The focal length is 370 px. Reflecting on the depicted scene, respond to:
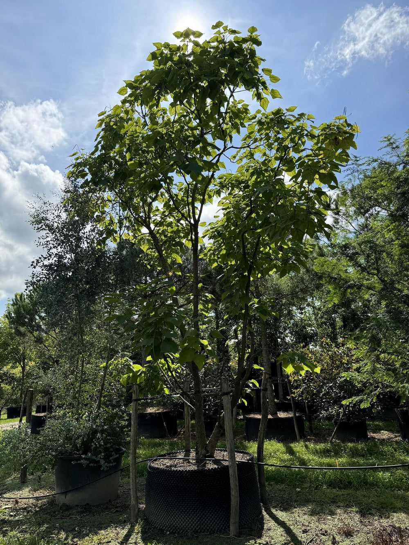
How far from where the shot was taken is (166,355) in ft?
10.9

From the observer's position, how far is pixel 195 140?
2430 mm

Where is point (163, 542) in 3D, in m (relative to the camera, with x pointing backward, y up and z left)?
(-2.81, -2.06, 0.31)

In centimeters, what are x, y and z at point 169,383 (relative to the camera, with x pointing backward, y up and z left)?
(-366, -110, 34)

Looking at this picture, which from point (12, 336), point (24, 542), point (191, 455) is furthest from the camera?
point (12, 336)

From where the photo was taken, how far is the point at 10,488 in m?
4.73

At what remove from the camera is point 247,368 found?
3.36m

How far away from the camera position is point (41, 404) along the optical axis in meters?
12.7

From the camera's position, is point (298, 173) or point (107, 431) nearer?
point (298, 173)

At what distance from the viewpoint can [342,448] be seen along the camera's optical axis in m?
6.13

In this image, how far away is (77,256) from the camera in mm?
3818

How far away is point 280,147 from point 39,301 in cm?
292

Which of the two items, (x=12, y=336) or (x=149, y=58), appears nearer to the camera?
(x=149, y=58)

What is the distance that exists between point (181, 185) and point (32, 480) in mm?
4434

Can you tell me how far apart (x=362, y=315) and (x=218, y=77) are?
25.8 feet

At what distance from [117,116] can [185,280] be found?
2328 mm

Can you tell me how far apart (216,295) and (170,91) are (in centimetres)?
260

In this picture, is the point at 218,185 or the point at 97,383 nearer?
the point at 218,185

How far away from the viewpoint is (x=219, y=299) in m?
5.06

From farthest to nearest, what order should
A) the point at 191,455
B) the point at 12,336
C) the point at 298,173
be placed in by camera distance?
1. the point at 12,336
2. the point at 191,455
3. the point at 298,173

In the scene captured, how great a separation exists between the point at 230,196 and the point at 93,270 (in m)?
1.64

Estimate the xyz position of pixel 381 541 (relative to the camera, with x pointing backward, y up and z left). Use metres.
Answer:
(-2.61, -1.91, -1.25)

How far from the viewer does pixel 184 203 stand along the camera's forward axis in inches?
146
